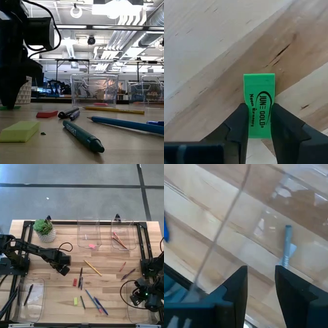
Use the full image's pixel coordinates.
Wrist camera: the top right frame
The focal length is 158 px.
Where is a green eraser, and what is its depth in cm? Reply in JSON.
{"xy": [259, 100], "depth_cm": 9.7}
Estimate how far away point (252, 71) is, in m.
0.098
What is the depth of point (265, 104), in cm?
9.8
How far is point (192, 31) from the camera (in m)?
0.091
